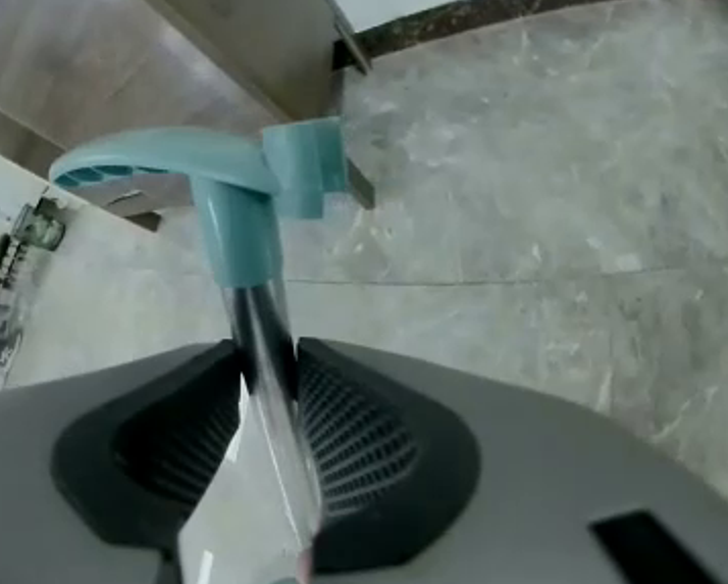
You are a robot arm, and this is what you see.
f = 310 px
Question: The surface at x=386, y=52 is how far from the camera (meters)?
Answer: About 0.690 meters.

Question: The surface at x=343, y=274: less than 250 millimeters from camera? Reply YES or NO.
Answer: NO.

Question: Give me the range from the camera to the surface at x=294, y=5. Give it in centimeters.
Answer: About 37.9 centimeters.

